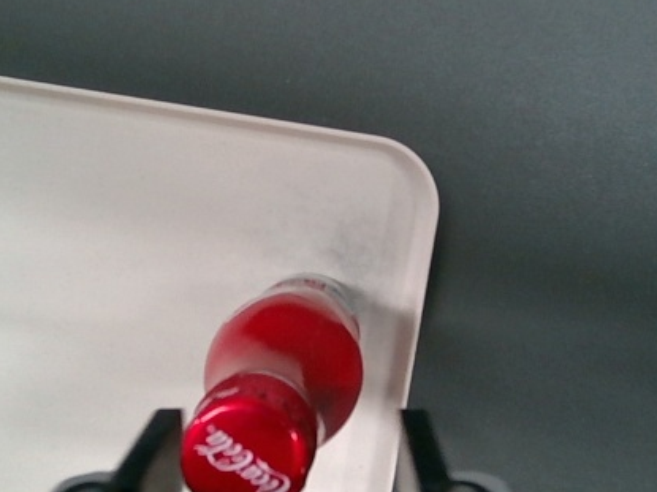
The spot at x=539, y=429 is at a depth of 31.1cm.
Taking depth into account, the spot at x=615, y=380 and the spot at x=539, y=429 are 4.6cm apart.
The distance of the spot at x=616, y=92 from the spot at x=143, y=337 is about 27.1cm.
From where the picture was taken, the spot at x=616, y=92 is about 30.8cm away.
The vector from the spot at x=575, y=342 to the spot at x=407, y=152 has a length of 12.8cm.
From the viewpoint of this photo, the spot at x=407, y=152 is 30.4cm away.
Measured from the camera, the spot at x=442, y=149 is 30.9cm away.
